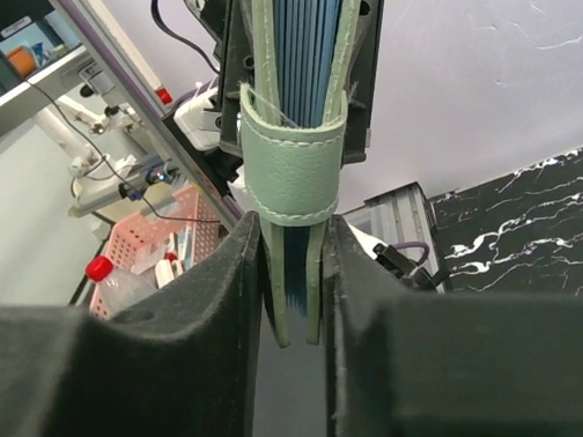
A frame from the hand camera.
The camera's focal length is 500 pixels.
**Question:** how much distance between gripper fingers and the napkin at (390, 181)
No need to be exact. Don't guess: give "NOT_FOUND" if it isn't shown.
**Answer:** NOT_FOUND

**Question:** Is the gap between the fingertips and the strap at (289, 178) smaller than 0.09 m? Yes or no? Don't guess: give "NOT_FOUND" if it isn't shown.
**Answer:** yes

